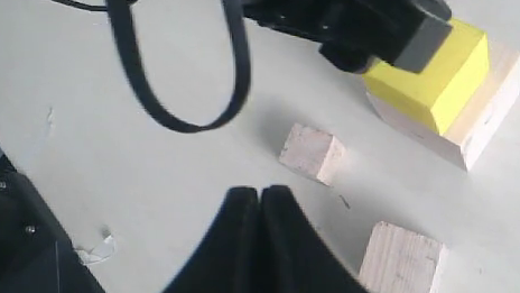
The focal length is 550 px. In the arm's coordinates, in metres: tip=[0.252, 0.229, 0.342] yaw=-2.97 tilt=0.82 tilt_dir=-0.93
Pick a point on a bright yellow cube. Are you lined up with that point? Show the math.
Bright yellow cube: pixel (432, 95)
Where the gripper would land if lowered straight down: (441, 267)
Offset right in the picture ~ 0.016 m
Offset up in the picture ~ 0.098 m
Picture right, in the arm's axes = (cos(yaw), sin(yaw)) = (cos(-2.97), sin(-2.97)) = (-0.985, -0.171)
Picture up, in the arm's axes = (-sin(yaw), cos(yaw)) = (0.171, -0.985)
Move = offset right * picture right + offset up * picture up = 0.016 * (-0.985, -0.171) + 0.098 * (0.171, -0.985) = (0.001, -0.099) m
Goal = tip + move = (0.252, 0.229) + (0.001, -0.099) = (0.253, 0.130) m
Distance to move = sqrt(0.001**2 + (-0.099)**2) = 0.099 m
Lined up (within 0.02 m)? 0.099 >= 0.02, so no
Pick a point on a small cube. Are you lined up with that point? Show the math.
Small cube: pixel (402, 266)
Where the gripper would land if lowered straight down: (441, 267)
Offset right in the picture ~ -0.025 m
Offset up in the picture ~ -0.001 m
Picture right, in the arm's axes = (cos(yaw), sin(yaw)) = (cos(-2.97), sin(-2.97)) = (-0.985, -0.171)
Picture up, in the arm's axes = (-sin(yaw), cos(yaw)) = (0.171, -0.985)
Move = offset right * picture right + offset up * picture up = -0.025 * (-0.985, -0.171) + (-0.001) * (0.171, -0.985) = (0.024, 0.005) m
Goal = tip + move = (0.252, 0.229) + (0.024, 0.005) = (0.276, 0.234) m
Distance to move = sqrt(0.024**2 + 0.005**2) = 0.025 m
Lined up (within 0.02 m)? 0.025 >= 0.02, so no
